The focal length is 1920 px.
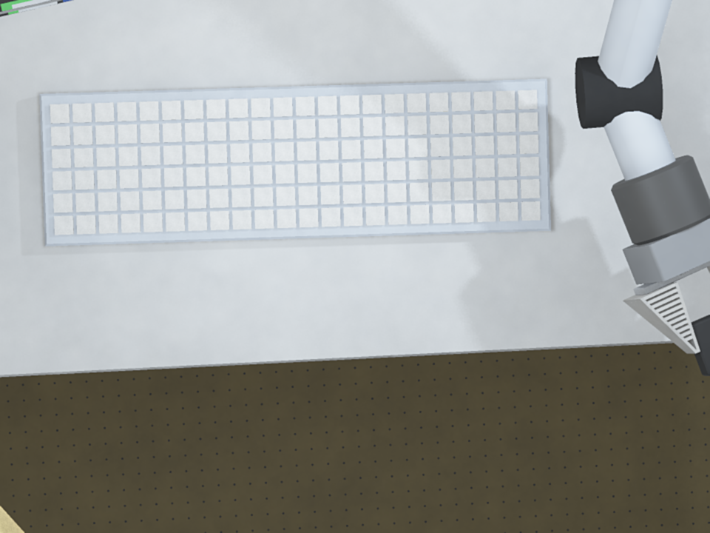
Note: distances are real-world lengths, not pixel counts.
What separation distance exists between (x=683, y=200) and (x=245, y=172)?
0.37 meters

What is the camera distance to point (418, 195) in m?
1.64

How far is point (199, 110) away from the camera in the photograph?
5.377ft

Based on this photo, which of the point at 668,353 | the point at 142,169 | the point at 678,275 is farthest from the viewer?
the point at 668,353

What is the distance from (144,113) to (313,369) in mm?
886

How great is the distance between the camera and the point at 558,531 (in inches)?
97.90

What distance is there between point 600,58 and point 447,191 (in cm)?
18.8

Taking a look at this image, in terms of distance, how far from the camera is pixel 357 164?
1.64m

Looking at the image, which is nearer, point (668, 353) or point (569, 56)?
point (569, 56)

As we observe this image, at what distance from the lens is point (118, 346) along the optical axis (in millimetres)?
1663

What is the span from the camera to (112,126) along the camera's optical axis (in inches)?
64.51

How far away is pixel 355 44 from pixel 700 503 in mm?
1067

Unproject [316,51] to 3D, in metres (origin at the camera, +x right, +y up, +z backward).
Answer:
(-0.033, 0.185, -1.655)

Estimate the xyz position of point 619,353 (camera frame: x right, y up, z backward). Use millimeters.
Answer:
(341, -112, -2479)

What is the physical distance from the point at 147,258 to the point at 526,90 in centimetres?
35.6

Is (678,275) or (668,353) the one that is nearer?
(678,275)

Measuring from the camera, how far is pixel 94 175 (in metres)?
1.64

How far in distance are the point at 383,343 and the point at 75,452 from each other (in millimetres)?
913

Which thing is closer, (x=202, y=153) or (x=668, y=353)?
(x=202, y=153)

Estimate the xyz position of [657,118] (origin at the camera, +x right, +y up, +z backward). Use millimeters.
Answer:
(244, 119, -1548)

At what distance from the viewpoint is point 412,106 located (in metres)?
1.64

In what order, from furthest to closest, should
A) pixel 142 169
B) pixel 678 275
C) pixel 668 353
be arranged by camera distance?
pixel 668 353 > pixel 142 169 > pixel 678 275

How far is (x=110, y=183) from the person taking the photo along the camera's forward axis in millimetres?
1640
